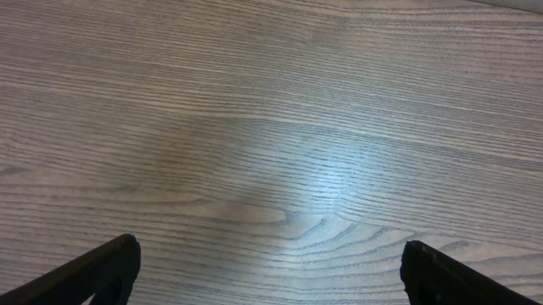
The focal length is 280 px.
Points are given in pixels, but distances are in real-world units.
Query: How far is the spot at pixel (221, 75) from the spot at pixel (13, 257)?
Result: 26.1 cm
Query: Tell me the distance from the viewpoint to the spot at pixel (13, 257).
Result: 25.6 cm
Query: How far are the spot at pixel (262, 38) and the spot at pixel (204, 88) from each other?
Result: 7.9 cm
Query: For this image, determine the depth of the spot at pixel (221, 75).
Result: 28.0 cm
